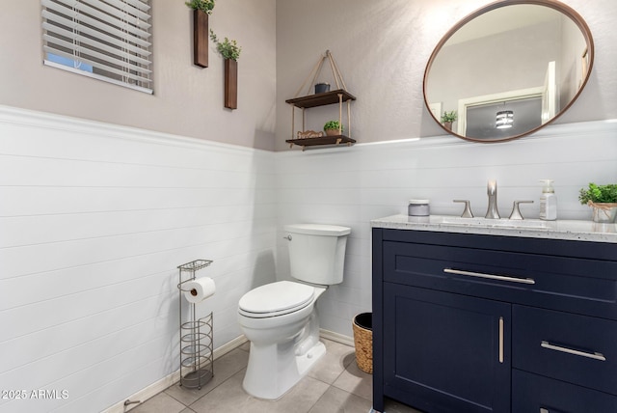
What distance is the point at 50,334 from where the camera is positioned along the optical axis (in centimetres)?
121

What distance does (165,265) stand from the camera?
162cm

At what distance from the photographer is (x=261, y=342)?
4.99 ft

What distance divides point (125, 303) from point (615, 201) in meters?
2.24

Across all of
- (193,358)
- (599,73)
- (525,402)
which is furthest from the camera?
(193,358)

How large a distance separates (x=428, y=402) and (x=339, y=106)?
1.70m

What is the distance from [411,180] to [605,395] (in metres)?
1.20

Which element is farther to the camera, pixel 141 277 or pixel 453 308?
pixel 141 277

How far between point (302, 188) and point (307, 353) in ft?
3.73

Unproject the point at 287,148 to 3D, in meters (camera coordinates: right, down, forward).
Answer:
(-0.16, -0.46, 2.34)

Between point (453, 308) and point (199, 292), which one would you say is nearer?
point (453, 308)

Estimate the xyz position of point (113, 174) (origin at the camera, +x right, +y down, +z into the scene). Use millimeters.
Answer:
(-916, -152, 1399)

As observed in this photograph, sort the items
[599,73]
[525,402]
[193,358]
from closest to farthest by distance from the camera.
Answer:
1. [525,402]
2. [599,73]
3. [193,358]

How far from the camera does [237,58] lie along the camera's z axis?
6.63 feet

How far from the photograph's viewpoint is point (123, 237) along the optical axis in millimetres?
1442

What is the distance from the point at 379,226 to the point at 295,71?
1.48 metres

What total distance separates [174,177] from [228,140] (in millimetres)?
477

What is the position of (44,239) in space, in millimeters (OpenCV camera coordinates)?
(-1057, 133, 1195)

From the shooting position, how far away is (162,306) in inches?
63.2

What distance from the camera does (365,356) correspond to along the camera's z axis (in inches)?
68.9

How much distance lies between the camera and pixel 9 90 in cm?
110

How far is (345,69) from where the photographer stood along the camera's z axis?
2053 mm

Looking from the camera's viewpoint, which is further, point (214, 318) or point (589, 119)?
point (214, 318)
